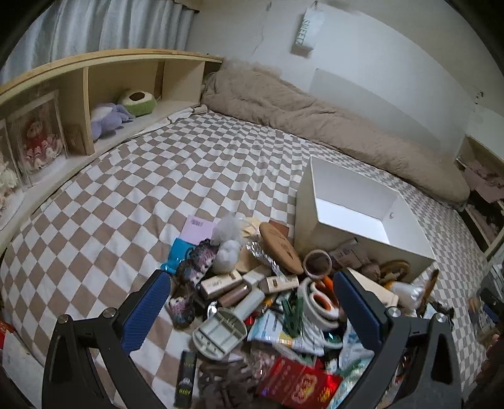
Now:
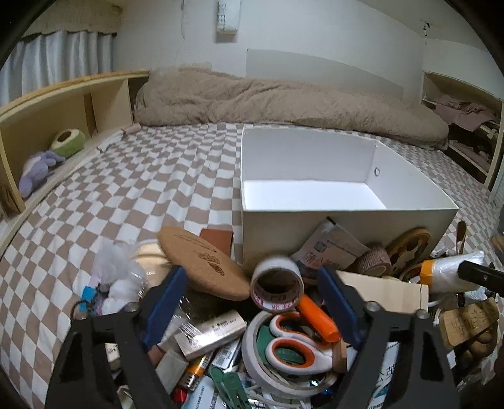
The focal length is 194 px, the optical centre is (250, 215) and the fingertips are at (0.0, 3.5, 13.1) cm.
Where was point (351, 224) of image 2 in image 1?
[365, 245]
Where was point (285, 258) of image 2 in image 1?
[326, 252]
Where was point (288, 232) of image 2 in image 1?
[334, 239]
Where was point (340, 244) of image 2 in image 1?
[356, 254]
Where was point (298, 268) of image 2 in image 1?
[331, 260]
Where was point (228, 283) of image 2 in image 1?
[295, 264]
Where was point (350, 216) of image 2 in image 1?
[367, 241]
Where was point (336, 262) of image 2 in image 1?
[351, 263]
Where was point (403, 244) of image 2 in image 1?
[390, 267]
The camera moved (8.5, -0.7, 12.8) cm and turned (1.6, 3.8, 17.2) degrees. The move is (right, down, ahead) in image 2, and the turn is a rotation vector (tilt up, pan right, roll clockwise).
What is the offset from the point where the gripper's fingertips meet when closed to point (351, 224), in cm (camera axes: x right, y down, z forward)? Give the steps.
Match in image 1: (365, 245)
Lens distortion: too large to triangulate
Depth ~ 15.1 cm
Right of the camera ~ 8.7 cm
Down from the camera ~ 0.7 cm
Offset = (right, down, depth) - fingertips = (8.7, 0.7, 15.1) - (0.0, 3.5, 13.1) = (8.7, -2.8, 2.0) cm
Between the fingers? no
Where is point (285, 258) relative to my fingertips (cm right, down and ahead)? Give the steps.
Match in image 1: (326, 252)
Lens distortion: too large to triangulate
Depth ~ 16.8 cm
Right of the camera ~ 3.2 cm
Down from the camera ~ 3.8 cm
Offset = (right, down, depth) - fingertips = (3.2, 3.8, 16.8) - (0.0, 3.5, 13.1) = (3.2, 0.3, 3.7) cm
Between the fingers? no
